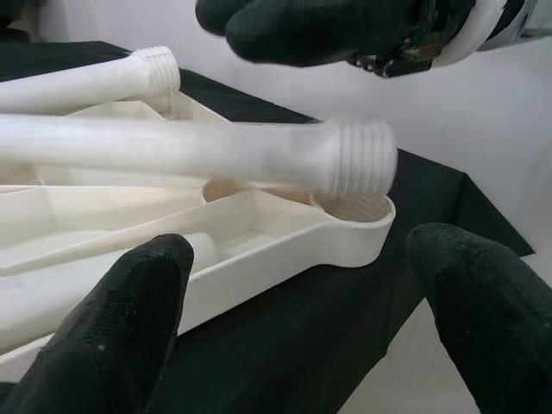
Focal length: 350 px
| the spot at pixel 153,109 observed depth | 37.4 cm |
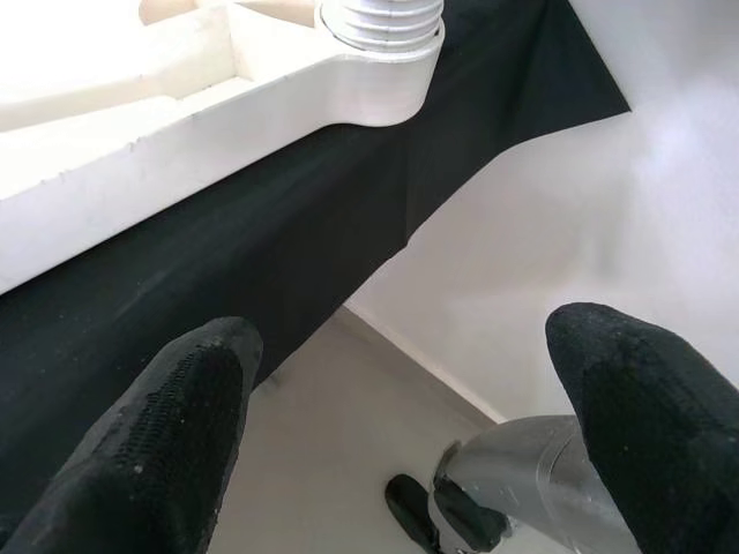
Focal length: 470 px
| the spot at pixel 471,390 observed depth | 88.3 cm |
